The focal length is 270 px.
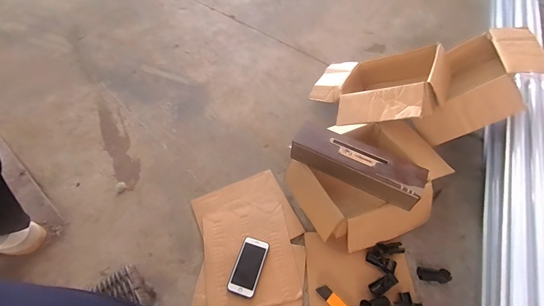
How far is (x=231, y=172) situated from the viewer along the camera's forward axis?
1004 mm

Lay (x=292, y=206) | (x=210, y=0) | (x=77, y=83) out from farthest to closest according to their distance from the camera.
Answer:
(x=210, y=0)
(x=77, y=83)
(x=292, y=206)

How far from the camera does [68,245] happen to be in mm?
850

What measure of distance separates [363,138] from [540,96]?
0.699 meters

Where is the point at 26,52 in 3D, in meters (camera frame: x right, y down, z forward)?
(-1.323, -0.543, 1.471)

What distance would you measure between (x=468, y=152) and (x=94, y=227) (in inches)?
54.60

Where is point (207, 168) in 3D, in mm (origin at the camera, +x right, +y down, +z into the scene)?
(-241, 58, 1016)

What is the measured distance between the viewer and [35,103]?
123.5 centimetres

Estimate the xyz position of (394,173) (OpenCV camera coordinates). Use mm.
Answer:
(340, 57, 755)

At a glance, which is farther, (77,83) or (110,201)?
(77,83)

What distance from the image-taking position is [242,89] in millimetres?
1294

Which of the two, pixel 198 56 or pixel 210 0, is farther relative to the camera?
pixel 210 0

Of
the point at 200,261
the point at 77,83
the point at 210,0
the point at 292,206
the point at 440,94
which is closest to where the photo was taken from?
the point at 200,261

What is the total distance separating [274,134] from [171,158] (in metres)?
0.409

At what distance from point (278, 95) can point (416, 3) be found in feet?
5.005

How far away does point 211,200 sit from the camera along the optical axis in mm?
929

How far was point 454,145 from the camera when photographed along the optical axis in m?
1.105

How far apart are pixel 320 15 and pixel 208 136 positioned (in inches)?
45.32

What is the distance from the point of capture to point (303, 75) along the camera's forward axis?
1325 mm

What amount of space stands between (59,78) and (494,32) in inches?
74.77

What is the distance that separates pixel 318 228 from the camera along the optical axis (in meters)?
0.841

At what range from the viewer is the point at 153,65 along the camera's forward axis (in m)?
1.398

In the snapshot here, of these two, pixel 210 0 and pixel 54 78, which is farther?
pixel 210 0
